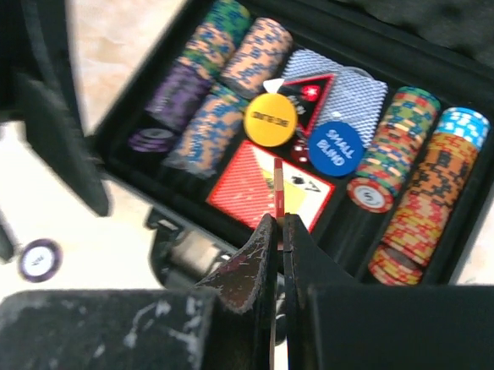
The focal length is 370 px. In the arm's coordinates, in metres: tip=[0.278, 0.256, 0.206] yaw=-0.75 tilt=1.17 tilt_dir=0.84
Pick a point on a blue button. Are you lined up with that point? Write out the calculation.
Blue button: at (334, 139)
Where the gripper would land if it went straight down: (297, 253)
Offset right in the picture ≈ 0.033 m
Offset up in the picture ≈ 0.095 m
Picture right, in the arm's axes = (cos(yaw), sin(yaw)) = (cos(-0.75), sin(-0.75)) = (0.732, -0.682)
Picture up, in the arm's axes = (-sin(yaw), cos(yaw)) = (0.682, 0.732)
Move = offset right × picture right + offset up × picture up = 0.033 × (0.732, -0.682) + 0.095 × (0.682, 0.732) = (0.089, 0.047) m
Target = tip + move = (0.278, 0.256) + (0.089, 0.047) = (0.367, 0.303) m
Distance to move = √(0.089² + 0.047²) = 0.101 m
Lined up (within 0.02 m)? 0.101 ≥ 0.02, so no
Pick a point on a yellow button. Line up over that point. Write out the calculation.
Yellow button: at (270, 116)
Where the gripper would land if it went straight down: (297, 253)
Offset right in the picture ≈ -0.022 m
Offset up in the picture ≈ 0.116 m
Picture right, in the arm's axes = (cos(yaw), sin(yaw)) = (cos(-0.75), sin(-0.75)) = (0.732, -0.682)
Picture up, in the arm's axes = (-sin(yaw), cos(yaw)) = (0.682, 0.732)
Move = offset right × picture right + offset up × picture up = -0.022 × (0.732, -0.682) + 0.116 × (0.682, 0.732) = (0.063, 0.100) m
Target = tip + move = (0.278, 0.256) + (0.063, 0.100) = (0.341, 0.356) m
Distance to move = √(0.063² + 0.100²) = 0.118 m
Lined up to begin with (within 0.02 m)? 0.118 ≥ 0.02, so no
